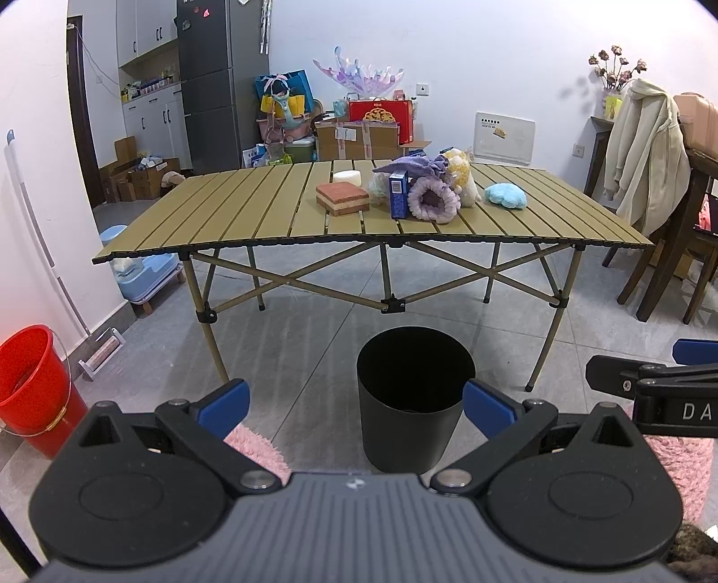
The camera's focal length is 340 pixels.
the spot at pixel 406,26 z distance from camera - 1.8 metres
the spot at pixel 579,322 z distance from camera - 1.1 metres
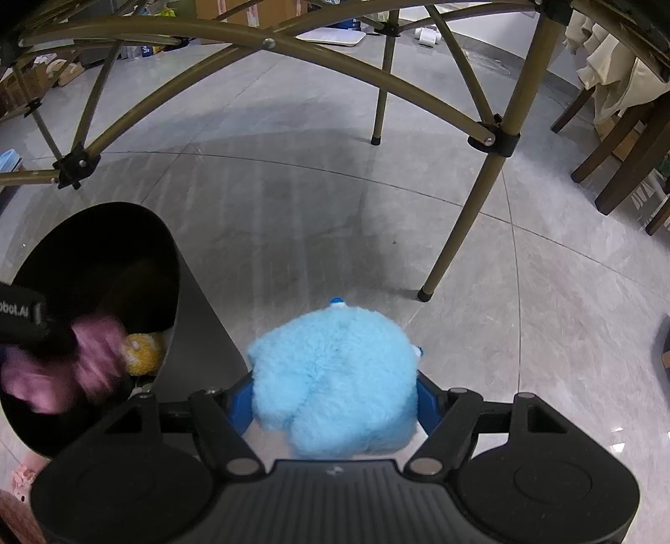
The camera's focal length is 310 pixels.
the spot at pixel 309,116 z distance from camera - 0.7 metres
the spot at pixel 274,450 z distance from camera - 0.4 metres
